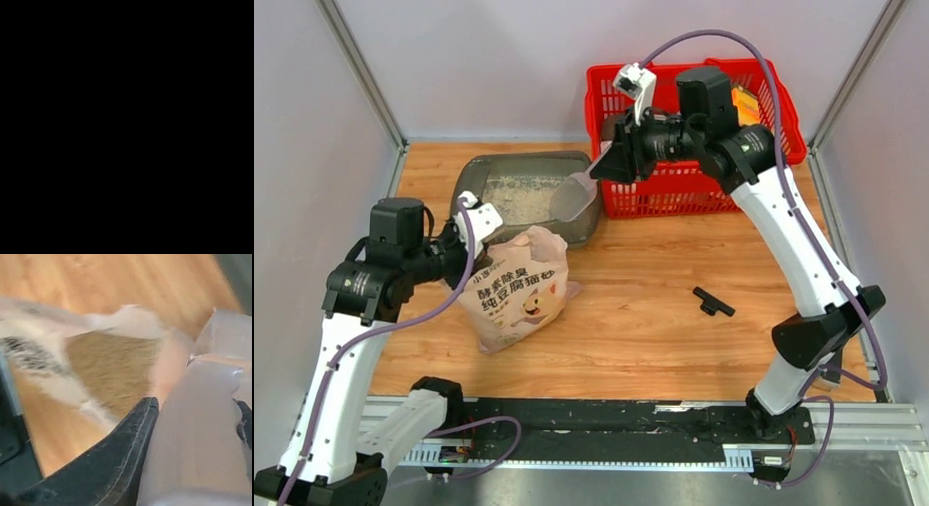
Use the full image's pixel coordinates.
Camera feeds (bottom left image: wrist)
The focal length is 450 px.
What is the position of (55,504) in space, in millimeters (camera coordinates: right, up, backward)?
(-10, -18, -70)

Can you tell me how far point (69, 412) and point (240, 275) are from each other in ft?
0.964

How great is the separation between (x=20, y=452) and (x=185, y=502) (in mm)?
577

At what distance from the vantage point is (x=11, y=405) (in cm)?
65.9

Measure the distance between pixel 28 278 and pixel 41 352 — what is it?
1.175ft

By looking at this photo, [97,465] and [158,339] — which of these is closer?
[97,465]

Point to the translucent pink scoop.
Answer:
(238, 360)

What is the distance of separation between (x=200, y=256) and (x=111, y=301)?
0.137 m

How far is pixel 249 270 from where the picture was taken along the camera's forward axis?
44.8 centimetres

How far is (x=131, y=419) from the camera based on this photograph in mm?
125

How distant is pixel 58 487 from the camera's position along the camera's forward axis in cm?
8.1

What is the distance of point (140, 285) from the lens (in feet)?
2.022

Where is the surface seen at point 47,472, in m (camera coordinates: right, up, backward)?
(-0.098, -0.118, -0.611)

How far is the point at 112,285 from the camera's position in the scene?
0.636m

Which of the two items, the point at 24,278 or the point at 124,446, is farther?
the point at 24,278

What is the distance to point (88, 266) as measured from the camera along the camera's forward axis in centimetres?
66.4

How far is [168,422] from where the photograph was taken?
0.122 meters

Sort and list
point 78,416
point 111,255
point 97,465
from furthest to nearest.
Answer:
point 111,255, point 78,416, point 97,465
